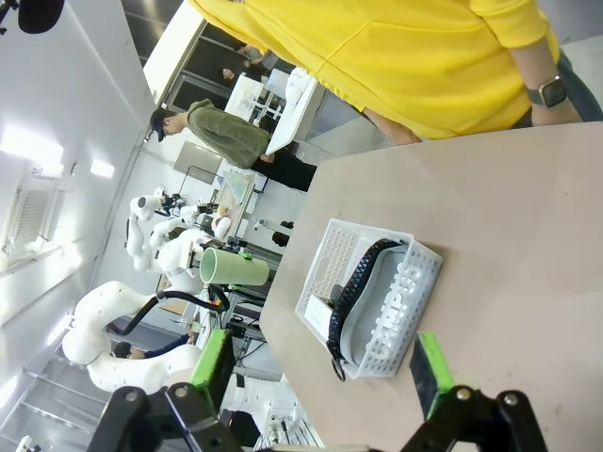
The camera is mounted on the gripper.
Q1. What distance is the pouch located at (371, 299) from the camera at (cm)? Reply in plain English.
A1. The depth of the pouch located at (371, 299) is 40.3 cm.

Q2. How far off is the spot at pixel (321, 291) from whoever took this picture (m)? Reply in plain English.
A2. From the lens, the spot at pixel (321, 291) is about 0.580 m away.

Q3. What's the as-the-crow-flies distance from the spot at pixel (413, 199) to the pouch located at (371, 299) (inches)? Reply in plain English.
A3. The straight-line distance between the spot at pixel (413, 199) and the pouch located at (371, 299) is 7.4 in.

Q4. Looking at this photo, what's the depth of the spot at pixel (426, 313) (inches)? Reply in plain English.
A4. The spot at pixel (426, 313) has a depth from the camera of 15.7 in.

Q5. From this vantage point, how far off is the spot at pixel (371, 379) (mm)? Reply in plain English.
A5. The spot at pixel (371, 379) is at a depth of 453 mm.

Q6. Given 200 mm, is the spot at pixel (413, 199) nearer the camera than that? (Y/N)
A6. N.

